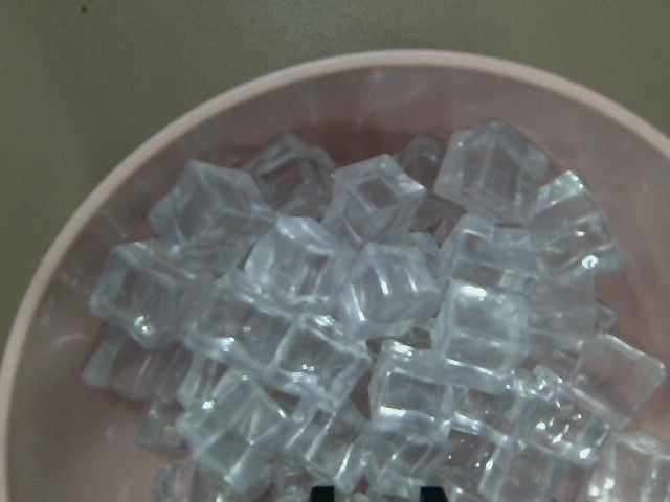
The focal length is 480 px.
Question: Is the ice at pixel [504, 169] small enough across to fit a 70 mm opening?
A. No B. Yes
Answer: B.

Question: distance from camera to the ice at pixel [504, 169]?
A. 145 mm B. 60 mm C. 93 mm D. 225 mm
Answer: A.

